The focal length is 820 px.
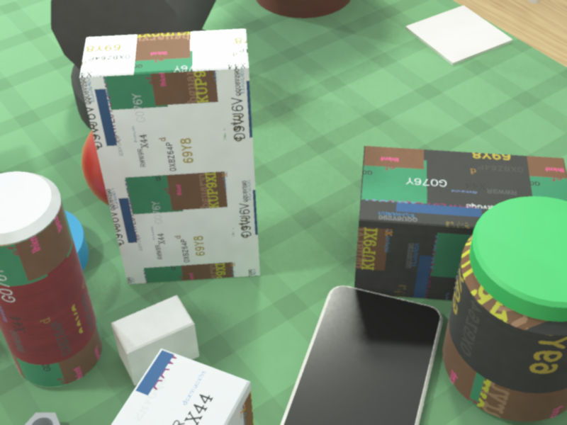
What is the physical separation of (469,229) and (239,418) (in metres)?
0.256

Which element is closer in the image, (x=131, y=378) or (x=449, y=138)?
(x=131, y=378)

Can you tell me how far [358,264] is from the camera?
523 millimetres

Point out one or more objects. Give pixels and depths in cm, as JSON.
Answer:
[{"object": "tile", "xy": [458, 35], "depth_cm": 75.3}, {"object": "box", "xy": [435, 212], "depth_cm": 49.8}, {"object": "block", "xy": [154, 335], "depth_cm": 47.9}]

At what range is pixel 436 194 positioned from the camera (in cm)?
50.9

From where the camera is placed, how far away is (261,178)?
24.61 inches

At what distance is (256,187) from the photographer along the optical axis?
618 millimetres

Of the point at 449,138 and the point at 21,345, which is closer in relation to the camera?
the point at 21,345

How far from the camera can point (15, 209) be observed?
414 mm

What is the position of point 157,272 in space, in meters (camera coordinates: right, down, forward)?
(-0.084, 0.040, 0.546)

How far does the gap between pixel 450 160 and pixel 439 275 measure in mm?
75

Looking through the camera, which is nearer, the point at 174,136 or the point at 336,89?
the point at 174,136

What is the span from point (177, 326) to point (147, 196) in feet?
0.263

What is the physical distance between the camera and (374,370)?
492 millimetres

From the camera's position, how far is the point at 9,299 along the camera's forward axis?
1.421 ft

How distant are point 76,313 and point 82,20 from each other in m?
0.232

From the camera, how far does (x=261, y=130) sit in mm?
665

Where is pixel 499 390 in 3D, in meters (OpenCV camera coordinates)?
(0.119, 0.099, 0.454)
